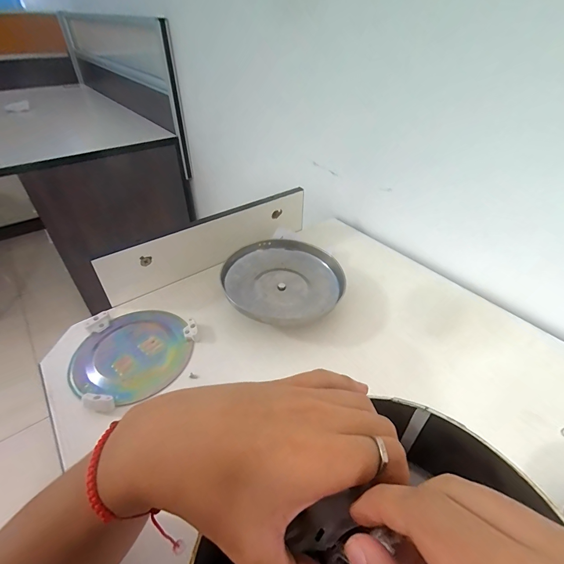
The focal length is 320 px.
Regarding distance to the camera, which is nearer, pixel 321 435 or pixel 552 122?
pixel 321 435

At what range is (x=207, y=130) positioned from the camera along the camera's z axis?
117.4cm

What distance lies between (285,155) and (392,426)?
1.531 metres

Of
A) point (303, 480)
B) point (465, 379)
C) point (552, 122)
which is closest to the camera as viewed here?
point (303, 480)

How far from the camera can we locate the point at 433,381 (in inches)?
16.53

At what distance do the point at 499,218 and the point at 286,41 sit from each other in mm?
981

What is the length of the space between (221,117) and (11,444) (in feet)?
4.420

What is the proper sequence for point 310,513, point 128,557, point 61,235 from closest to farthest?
point 310,513 → point 128,557 → point 61,235

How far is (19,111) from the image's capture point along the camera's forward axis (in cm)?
136.4

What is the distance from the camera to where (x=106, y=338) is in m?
0.452

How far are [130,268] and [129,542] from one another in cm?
35.3

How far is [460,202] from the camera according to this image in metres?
1.076

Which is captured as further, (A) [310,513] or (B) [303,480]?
(A) [310,513]

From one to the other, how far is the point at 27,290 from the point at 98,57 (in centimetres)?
128.9

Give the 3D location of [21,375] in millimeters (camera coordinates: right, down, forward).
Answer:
(-1194, 428, 1462)

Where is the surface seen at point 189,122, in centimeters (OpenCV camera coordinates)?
(-33.4, -57.7, 115.1)

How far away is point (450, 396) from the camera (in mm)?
402

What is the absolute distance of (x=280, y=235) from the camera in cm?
60.4

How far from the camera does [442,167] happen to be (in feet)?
3.527

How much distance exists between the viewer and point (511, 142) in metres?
0.939

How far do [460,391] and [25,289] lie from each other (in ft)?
5.582

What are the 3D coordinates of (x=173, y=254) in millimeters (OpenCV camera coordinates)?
(-178, -45, 523)

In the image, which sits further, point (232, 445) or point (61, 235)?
point (61, 235)
